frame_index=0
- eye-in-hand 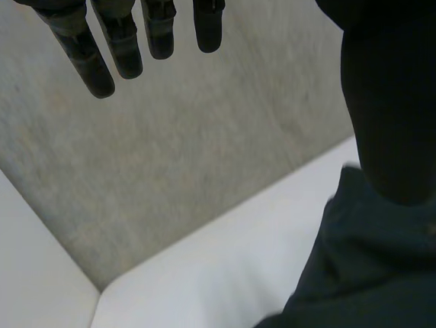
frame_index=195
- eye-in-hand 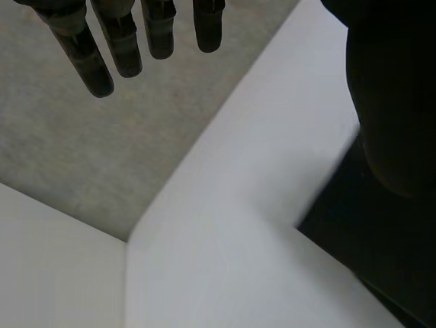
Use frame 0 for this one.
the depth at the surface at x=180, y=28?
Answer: Roughly 62.9 centimetres.
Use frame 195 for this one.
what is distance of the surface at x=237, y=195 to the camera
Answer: Estimated at 42.9 centimetres.
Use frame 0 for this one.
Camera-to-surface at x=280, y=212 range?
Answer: About 61.9 centimetres from the camera.
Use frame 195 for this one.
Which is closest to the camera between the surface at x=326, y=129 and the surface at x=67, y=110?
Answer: That would be the surface at x=326, y=129.
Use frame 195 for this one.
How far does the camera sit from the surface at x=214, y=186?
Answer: 50.6 centimetres from the camera.
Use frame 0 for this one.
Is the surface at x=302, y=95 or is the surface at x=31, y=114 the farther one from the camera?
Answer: The surface at x=302, y=95, I'd say.
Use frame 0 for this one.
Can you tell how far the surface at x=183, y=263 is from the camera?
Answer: Maybe 63.5 centimetres.
